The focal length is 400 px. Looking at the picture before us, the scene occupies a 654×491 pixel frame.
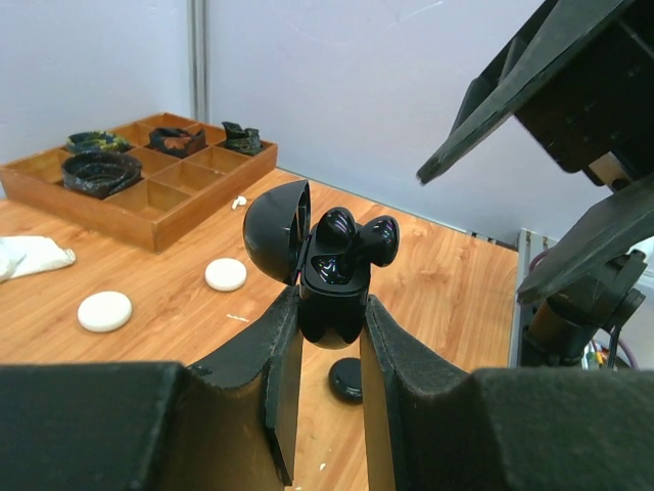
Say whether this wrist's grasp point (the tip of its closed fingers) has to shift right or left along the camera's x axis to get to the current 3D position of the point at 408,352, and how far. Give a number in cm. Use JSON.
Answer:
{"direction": "right", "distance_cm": 1.7}

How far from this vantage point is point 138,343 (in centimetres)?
39.9

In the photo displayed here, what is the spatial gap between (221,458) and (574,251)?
121 millimetres

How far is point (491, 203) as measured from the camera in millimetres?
749

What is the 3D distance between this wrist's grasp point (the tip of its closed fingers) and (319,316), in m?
0.036

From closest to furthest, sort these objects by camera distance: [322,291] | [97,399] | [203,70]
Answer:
[97,399] → [322,291] → [203,70]

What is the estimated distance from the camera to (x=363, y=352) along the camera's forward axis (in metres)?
0.122

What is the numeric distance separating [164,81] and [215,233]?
0.424 metres

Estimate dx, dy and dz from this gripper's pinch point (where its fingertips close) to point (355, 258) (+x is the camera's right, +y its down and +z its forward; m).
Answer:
(0.007, -0.016, -0.031)

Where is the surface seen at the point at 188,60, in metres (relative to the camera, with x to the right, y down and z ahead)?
(-0.306, -0.398, 0.837)

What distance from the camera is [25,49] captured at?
553 mm

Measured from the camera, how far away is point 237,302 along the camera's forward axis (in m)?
0.469

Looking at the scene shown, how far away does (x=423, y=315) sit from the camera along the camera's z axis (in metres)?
0.501

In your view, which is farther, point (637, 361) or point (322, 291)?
point (637, 361)

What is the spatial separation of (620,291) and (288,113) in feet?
2.193

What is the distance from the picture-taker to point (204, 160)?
0.691m

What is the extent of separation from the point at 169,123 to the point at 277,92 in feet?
0.753

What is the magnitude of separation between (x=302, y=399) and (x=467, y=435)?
36.5cm

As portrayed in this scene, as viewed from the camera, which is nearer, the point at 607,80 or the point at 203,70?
the point at 607,80

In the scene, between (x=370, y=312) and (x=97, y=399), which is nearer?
(x=97, y=399)

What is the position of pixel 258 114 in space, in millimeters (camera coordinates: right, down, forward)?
(-163, -292, 862)

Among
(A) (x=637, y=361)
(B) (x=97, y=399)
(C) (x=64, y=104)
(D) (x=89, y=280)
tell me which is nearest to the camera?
(B) (x=97, y=399)

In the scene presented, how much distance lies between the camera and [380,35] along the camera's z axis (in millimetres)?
690

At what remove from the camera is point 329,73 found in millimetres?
758

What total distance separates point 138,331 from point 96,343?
39mm

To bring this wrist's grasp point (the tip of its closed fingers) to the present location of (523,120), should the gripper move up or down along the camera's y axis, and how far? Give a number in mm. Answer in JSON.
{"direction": "up", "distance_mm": 76}

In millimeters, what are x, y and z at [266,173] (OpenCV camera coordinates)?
(-128, -144, 760)
